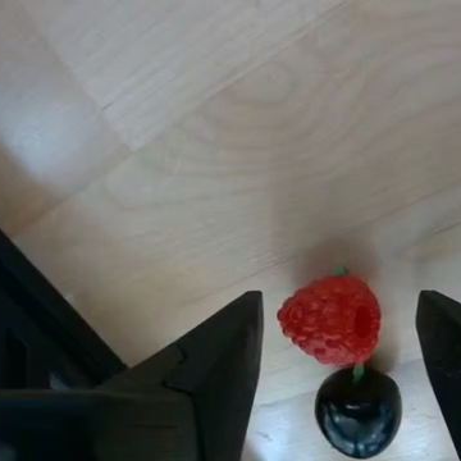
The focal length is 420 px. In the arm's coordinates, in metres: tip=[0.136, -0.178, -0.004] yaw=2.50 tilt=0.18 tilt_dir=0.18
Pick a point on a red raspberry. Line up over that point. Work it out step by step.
Red raspberry: pixel (329, 318)
Where the gripper would land: (330, 307)
Error right in the picture ≈ 0.000 m
Error up in the picture ≈ 0.001 m
Picture right, in the arm's axes = (cos(yaw), sin(yaw)) = (cos(2.50), sin(2.50)) = (-0.801, 0.598)
Picture up, in the arm's axes = (-sin(yaw), cos(yaw)) = (-0.598, -0.801)
Move = error right × picture right + error up × picture up = 0.000 × (-0.801, 0.598) + 0.001 × (-0.598, -0.801) = (-0.001, -0.001) m
Target = tip + move = (0.136, -0.178) + (-0.001, -0.001) = (0.135, -0.179) m
Length of the move = √((-0.001)² + (-0.001)²) = 0.001 m
Already lined up (within 0.02 m)? 0.001 < 0.02, so yes
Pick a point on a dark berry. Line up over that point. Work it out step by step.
Dark berry: pixel (359, 410)
Where the gripper would land: (330, 307)
Error right in the picture ≈ 0.010 m
Error up in the picture ≈ -0.030 m
Picture right, in the arm's axes = (cos(yaw), sin(yaw)) = (cos(2.50), sin(2.50)) = (-0.801, 0.598)
Picture up, in the arm's axes = (-sin(yaw), cos(yaw)) = (-0.598, -0.801)
Move = error right × picture right + error up × picture up = 0.010 × (-0.801, 0.598) + (-0.030) × (-0.598, -0.801) = (0.010, 0.030) m
Target = tip + move = (0.136, -0.178) + (0.010, 0.030) = (0.146, -0.148) m
Length of the move = √(0.010² + 0.030²) = 0.032 m
Already lined up (within 0.02 m)? 0.032 ≥ 0.02, so no
